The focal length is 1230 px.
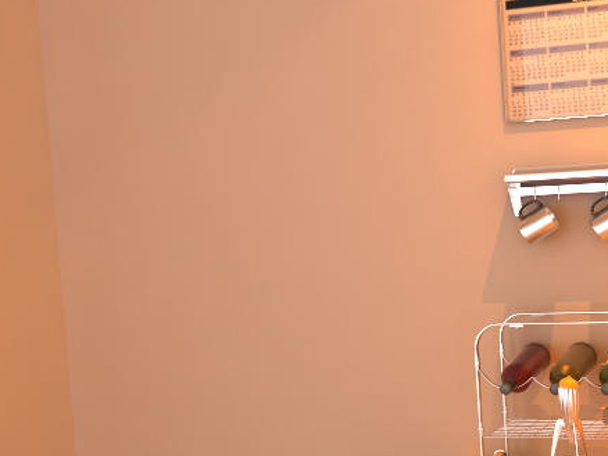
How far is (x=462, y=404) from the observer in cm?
311

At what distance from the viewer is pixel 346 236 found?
3223 mm

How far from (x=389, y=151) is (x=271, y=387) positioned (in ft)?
2.38

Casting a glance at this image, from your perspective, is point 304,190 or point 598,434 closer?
point 598,434

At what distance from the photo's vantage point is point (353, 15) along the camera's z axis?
3180mm

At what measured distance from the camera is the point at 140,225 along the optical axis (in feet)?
11.5

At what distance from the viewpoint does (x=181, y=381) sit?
3.47 meters

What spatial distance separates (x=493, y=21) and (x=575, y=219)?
0.53 metres

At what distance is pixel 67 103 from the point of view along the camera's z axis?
3578 millimetres

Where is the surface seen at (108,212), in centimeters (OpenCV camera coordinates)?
(-55, -4, 354)

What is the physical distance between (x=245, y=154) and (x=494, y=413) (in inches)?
37.8

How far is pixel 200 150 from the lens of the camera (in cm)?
340

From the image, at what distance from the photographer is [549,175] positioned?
9.53ft

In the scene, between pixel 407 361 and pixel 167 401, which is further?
pixel 167 401

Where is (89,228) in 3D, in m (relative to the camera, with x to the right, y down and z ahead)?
(-0.61, 0.00, 3.57)

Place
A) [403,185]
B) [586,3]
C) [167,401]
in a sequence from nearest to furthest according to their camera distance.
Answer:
1. [586,3]
2. [403,185]
3. [167,401]

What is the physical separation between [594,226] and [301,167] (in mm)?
821

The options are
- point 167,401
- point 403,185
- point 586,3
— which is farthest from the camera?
point 167,401

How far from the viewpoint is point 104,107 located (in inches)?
139

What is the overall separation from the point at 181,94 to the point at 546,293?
114 centimetres

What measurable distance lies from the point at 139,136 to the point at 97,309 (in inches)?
20.2

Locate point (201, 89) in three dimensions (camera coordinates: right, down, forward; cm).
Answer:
(-27, -37, 338)
